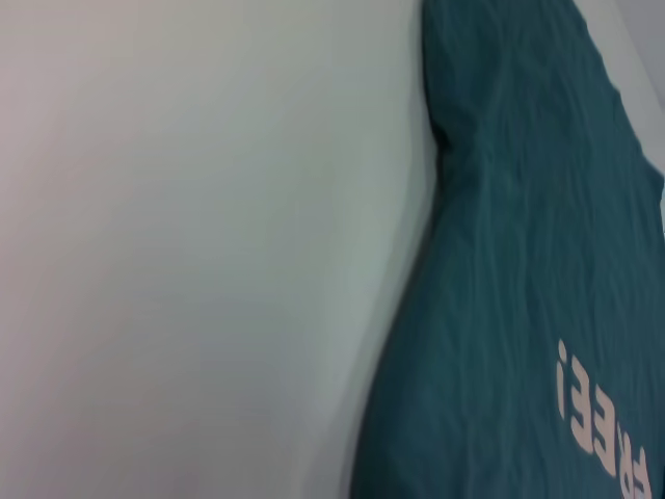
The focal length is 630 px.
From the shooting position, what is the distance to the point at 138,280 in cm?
15.2

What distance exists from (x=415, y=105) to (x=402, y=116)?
18 mm

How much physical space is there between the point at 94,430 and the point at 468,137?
24.0 cm

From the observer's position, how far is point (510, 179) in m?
0.371

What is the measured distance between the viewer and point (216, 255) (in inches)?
6.83

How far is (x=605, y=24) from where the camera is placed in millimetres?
824

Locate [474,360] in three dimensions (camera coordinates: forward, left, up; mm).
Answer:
(266, -62, -45)

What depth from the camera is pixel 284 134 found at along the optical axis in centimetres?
21.3

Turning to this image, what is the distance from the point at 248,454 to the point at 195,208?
0.219ft

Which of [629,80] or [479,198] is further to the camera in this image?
[629,80]

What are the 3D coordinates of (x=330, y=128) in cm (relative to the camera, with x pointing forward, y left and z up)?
(23.7, -0.2, 4.7)

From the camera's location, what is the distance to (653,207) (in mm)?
730

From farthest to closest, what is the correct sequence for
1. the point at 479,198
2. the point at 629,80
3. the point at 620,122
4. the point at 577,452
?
the point at 629,80, the point at 620,122, the point at 577,452, the point at 479,198

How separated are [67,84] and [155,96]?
0.085 feet

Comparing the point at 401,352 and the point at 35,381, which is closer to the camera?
the point at 35,381

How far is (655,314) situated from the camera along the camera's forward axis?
60.8cm

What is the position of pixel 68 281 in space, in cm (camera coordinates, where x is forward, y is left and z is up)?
(13.7, 5.5, -0.6)

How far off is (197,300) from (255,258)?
0.027 meters

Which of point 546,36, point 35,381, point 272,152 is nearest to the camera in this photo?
point 35,381

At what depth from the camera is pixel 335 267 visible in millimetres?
217

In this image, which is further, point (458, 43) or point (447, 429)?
point (458, 43)

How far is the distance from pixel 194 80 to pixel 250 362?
0.083 m

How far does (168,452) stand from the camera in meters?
0.147
